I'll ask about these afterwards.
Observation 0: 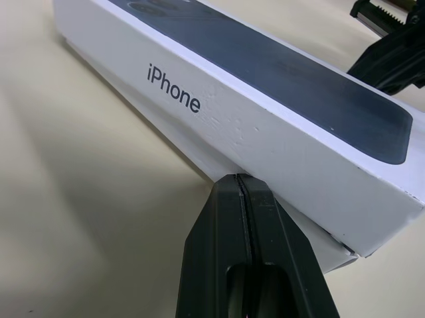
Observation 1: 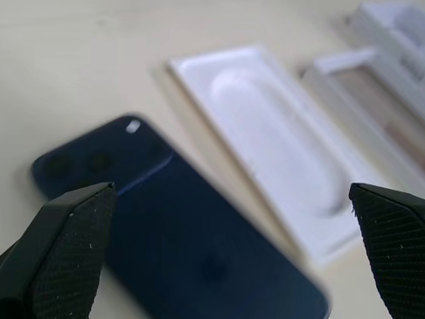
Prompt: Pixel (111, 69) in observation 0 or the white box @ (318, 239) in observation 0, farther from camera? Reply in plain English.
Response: Pixel (111, 69) in observation 0 is more distant.

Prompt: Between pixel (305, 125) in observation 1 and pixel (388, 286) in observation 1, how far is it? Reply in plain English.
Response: About 0.176 m.

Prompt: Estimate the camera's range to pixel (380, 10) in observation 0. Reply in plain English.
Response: Roughly 0.184 m.

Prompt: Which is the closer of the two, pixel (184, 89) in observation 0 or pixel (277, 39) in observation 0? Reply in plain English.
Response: Pixel (184, 89) in observation 0 is in front.

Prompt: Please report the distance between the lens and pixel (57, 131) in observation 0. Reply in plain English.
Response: Its depth is about 0.112 m.

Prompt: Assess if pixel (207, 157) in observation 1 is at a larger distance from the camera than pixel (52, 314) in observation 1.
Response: yes

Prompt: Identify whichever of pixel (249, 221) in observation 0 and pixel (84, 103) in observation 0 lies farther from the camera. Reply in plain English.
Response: Pixel (84, 103) in observation 0 is more distant.

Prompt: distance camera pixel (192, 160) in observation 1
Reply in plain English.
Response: Roughly 0.199 m from the viewpoint.

